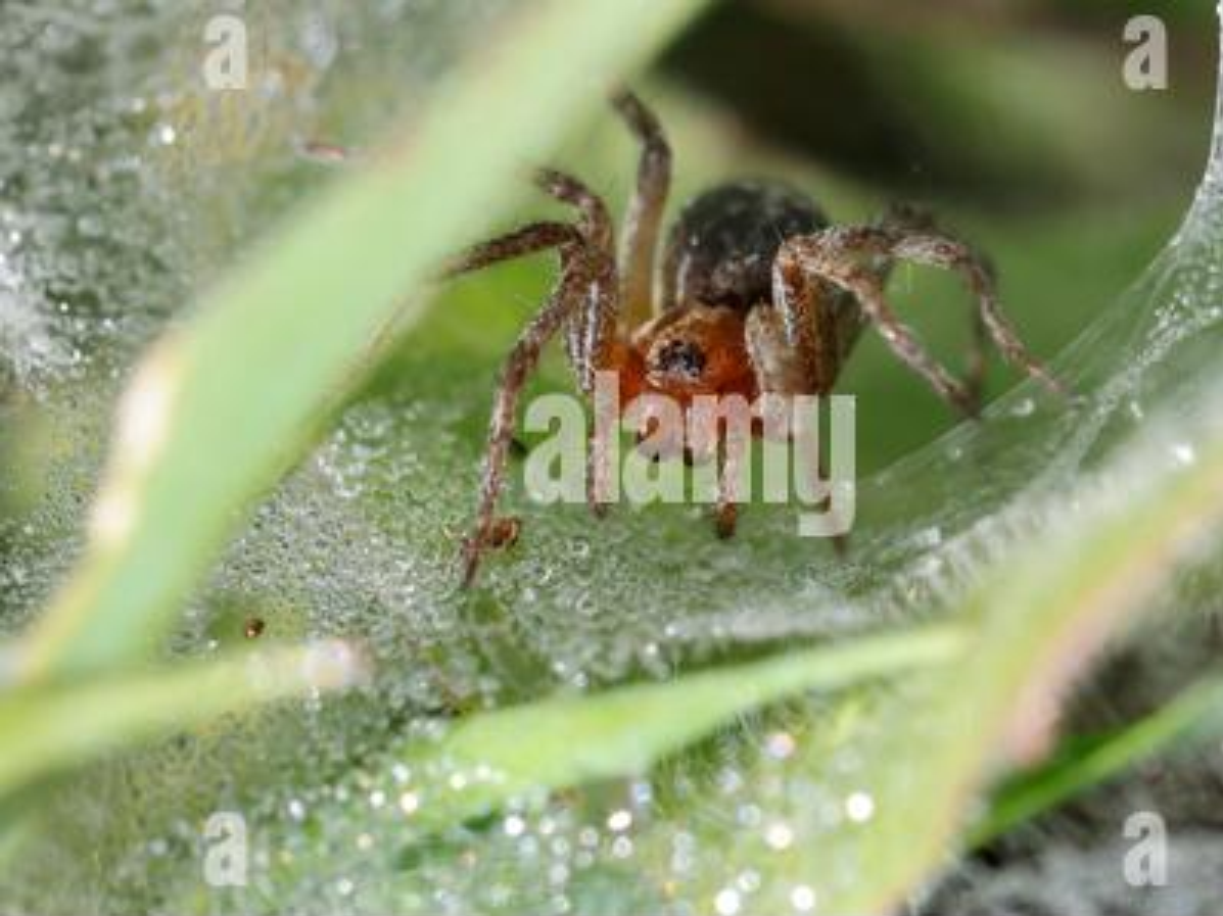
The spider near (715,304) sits 14.6 centimetres from the camera.
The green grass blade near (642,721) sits 10.5 centimetres from the camera.
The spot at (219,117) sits 13.3 centimetres from the camera.
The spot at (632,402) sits 13.6 centimetres from the camera.
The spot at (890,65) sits 16.3 centimetres from the camera.
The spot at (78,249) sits 12.8 centimetres from the camera.
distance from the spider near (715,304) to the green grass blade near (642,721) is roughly 4.5 centimetres
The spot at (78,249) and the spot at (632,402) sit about 2.7 centimetres from each other.
